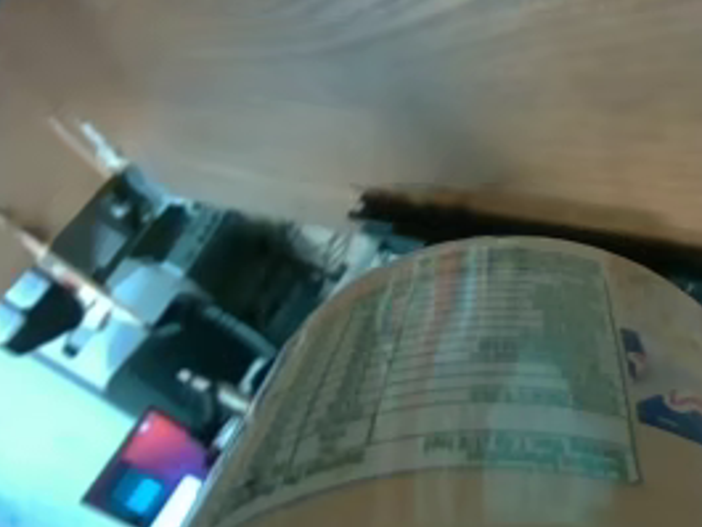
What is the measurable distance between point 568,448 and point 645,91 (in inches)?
10.77

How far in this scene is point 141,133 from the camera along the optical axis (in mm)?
785

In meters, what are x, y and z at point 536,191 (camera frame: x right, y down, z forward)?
(0.095, -0.036, 0.431)

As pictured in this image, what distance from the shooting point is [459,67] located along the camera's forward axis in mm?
379

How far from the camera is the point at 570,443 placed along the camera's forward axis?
0.213ft

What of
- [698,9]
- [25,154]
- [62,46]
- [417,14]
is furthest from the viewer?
[25,154]

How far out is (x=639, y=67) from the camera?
0.988 feet

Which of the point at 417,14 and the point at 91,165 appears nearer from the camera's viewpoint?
the point at 417,14

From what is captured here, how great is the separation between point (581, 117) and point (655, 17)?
3.08 inches

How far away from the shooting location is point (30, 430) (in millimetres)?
3581

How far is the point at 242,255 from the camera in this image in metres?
4.311

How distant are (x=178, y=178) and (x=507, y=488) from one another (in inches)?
31.46

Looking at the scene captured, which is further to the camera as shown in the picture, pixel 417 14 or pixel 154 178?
pixel 154 178

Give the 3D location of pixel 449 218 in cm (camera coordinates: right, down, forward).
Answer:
(6.0, -2.6, 51.2)

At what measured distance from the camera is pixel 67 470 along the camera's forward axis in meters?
3.626

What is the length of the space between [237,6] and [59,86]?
39.8 cm

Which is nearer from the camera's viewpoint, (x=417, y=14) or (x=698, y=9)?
(x=698, y=9)

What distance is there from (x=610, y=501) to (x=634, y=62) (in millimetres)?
272

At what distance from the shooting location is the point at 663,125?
0.318m

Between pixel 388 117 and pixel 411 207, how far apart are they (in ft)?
0.286

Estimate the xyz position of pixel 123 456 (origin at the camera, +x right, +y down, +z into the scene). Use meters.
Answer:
(-0.822, 0.722, 3.347)

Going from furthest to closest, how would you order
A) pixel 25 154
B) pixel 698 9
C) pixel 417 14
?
1. pixel 25 154
2. pixel 417 14
3. pixel 698 9

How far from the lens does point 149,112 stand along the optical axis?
720 millimetres
